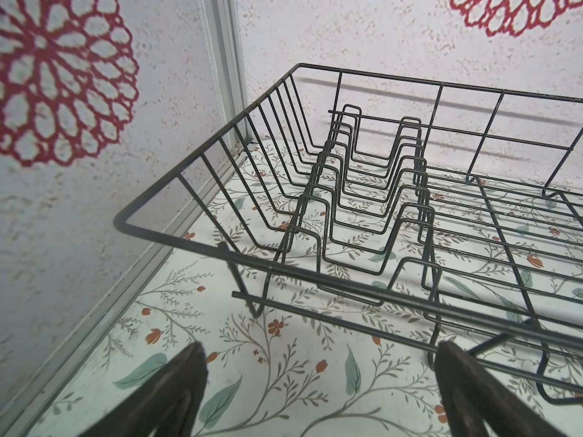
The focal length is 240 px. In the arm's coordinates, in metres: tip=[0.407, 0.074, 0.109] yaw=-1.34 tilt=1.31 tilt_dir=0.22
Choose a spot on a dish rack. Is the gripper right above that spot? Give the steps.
Dish rack: at (492, 232)
Where the gripper would land: (317, 422)
Offset right in the picture ~ 0.216 m
Offset up in the picture ~ 0.176 m
Picture right, in the arm's axes = (cos(yaw), sin(yaw)) = (cos(-1.34), sin(-1.34)) = (0.229, -0.973)
Picture up, in the arm's axes = (-sin(yaw), cos(yaw)) = (0.973, 0.229)
Move = offset right * picture right + offset up * picture up = 0.216 * (0.229, -0.973) + 0.176 * (0.973, 0.229) = (0.221, -0.170) m
Goal = tip + move = (0.407, 0.074) + (0.221, -0.170) = (0.628, -0.096) m
Length of the move = sqrt(0.221**2 + (-0.170)**2) = 0.279 m
Lined up (within 0.02 m)? 0.279 >= 0.02, so no
